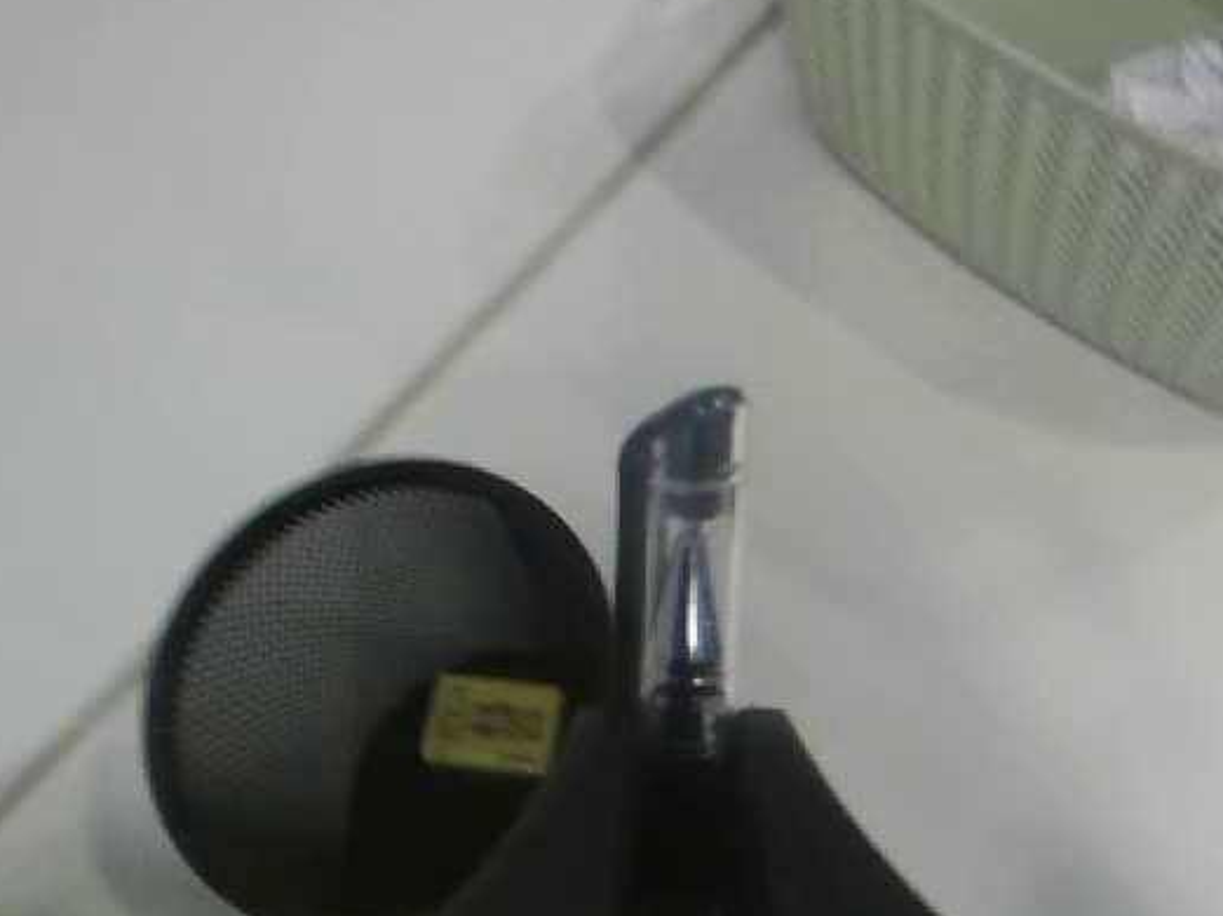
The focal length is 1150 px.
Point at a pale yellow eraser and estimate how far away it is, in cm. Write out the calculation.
Position in the image: (496, 724)
Edges: (486, 770), (498, 677)
Apparent size = sqrt((498 - 486)**2 + (770 - 677)**2) = 94 px
True size ~ 2.3 cm
Distance = focal length * true size / apparent size = 1150 * 2.3 / 94 = 28.1 cm
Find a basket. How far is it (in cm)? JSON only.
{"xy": [1036, 198], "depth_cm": 28.8}
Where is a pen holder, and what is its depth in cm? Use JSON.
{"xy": [308, 649], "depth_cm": 23.7}
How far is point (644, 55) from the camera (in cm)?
40.0
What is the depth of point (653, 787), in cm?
11.5
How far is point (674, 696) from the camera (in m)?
0.114
